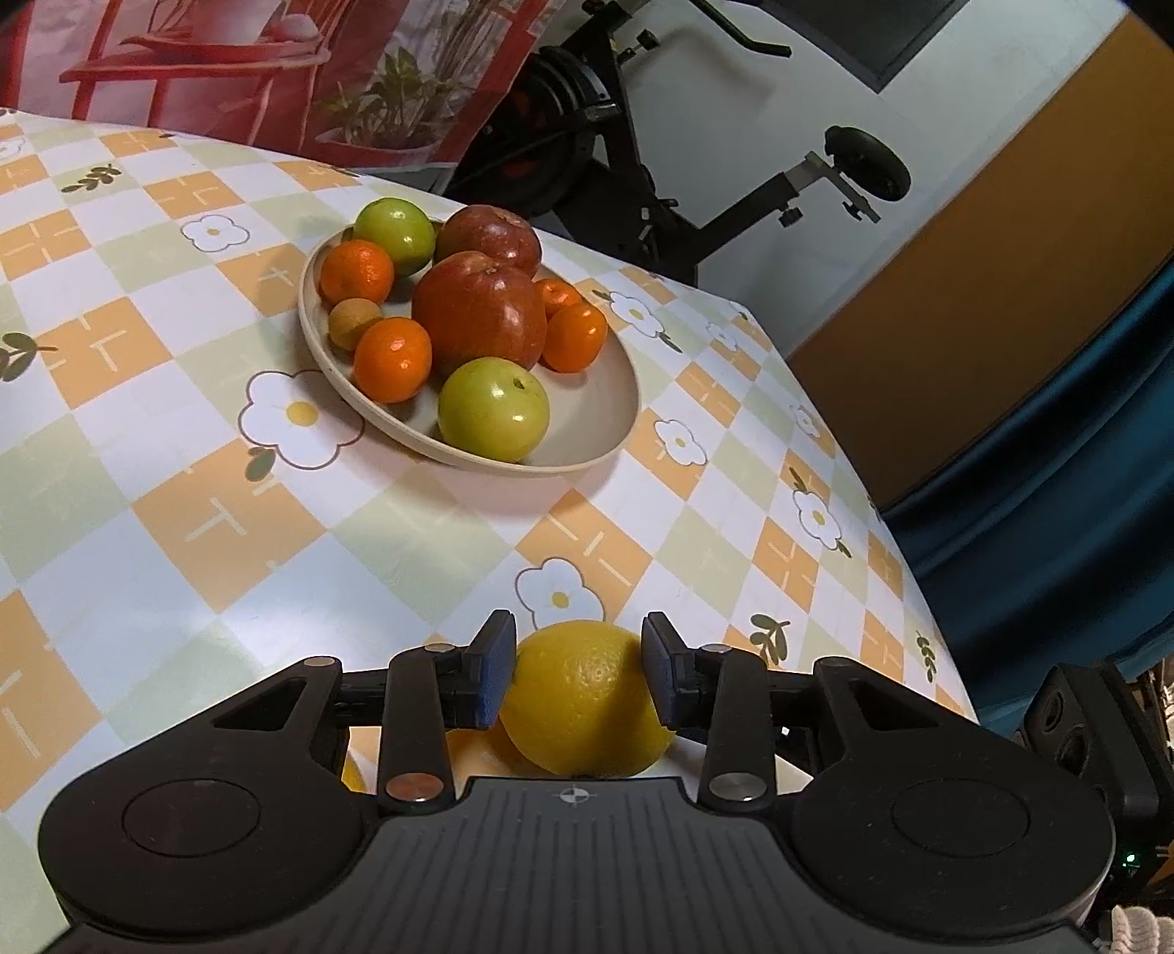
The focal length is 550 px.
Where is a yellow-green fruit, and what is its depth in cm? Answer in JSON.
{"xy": [352, 316], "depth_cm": 22.5}
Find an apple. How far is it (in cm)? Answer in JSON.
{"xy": [491, 409], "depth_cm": 21.7}
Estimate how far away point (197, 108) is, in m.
0.496
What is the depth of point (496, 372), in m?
0.220
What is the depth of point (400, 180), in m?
1.038
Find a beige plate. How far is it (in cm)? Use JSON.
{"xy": [593, 405], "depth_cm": 31.3}
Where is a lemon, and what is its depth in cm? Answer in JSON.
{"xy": [577, 710], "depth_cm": 14.4}
